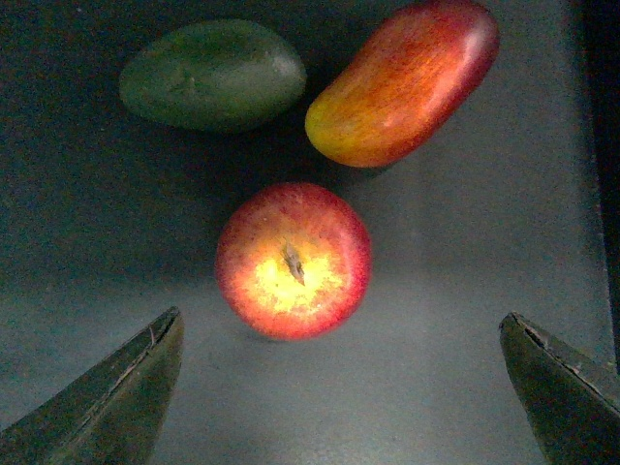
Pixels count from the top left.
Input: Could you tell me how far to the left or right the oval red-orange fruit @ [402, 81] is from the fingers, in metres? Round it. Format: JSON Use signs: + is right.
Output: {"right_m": 0.04}
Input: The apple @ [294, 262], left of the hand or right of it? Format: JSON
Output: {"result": "left"}
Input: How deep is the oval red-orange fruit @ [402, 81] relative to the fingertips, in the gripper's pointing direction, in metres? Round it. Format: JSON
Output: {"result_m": 0.13}
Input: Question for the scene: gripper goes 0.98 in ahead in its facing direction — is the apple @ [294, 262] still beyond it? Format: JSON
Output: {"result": true}
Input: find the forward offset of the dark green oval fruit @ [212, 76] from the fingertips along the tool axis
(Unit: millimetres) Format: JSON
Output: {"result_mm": 129}
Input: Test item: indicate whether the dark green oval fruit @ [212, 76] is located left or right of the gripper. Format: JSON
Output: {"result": "left"}
